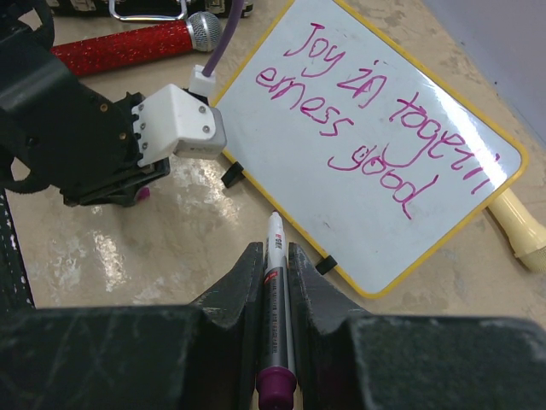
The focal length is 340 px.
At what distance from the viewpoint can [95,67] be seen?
0.433 m

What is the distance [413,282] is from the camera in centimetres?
40.5

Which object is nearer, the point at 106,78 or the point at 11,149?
the point at 11,149

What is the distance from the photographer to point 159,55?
456mm

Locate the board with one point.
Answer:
[290, 171]

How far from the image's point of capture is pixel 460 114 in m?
0.320

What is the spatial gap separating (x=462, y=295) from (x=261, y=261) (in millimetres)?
378

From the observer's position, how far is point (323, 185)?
370mm

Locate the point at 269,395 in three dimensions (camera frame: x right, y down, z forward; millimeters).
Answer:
(-3, 44, 79)

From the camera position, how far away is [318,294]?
0.291ft

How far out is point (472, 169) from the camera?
1.049 ft

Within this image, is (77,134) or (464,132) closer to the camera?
(77,134)

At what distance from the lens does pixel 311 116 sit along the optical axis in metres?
0.370

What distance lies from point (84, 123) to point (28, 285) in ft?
0.849

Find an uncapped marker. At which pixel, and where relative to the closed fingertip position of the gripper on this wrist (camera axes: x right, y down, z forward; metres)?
(276, 281), offset (0.000, 0.008, -0.029)

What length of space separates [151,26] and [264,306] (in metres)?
0.469

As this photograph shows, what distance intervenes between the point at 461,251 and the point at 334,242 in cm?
18.4

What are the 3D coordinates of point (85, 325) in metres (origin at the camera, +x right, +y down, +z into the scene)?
(-0.019, 0.011, 0.032)

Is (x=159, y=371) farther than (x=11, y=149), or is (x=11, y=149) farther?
(x=11, y=149)
